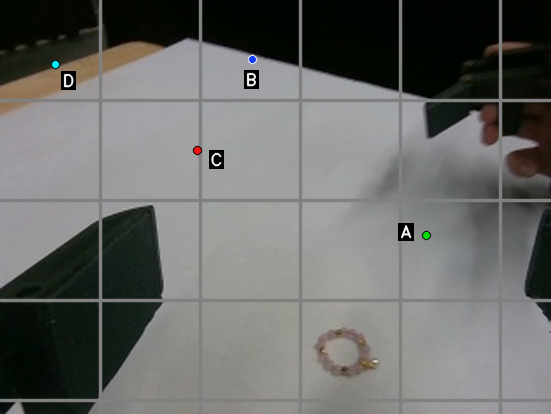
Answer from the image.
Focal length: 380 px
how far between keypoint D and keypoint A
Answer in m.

2.234 m

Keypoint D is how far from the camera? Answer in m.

1.987 m

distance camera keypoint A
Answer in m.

0.266 m

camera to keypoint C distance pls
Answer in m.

0.335 m

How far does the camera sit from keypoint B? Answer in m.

0.509 m

